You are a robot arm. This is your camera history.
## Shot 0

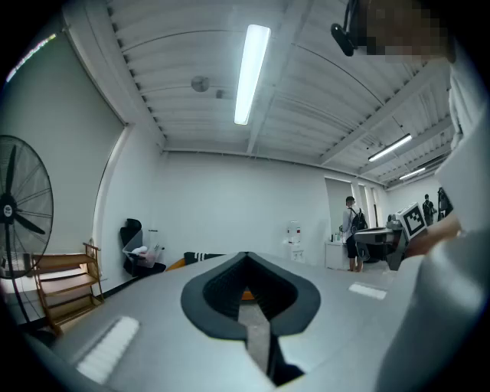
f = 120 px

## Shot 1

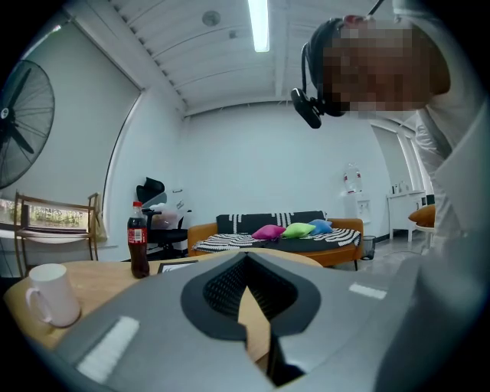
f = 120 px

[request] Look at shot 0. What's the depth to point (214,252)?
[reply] 199 centimeters
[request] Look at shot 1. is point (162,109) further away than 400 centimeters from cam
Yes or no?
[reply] No
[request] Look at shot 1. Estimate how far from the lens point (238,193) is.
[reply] 173 centimeters
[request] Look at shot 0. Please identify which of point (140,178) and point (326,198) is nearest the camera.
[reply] Point (140,178)
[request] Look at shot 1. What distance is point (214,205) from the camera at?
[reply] 175 centimeters
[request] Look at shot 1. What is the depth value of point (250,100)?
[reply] 183 centimeters
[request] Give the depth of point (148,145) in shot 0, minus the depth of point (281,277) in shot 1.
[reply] 163 centimeters
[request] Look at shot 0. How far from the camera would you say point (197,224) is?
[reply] 207 centimeters
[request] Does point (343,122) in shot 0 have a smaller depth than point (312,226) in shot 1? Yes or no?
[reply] No
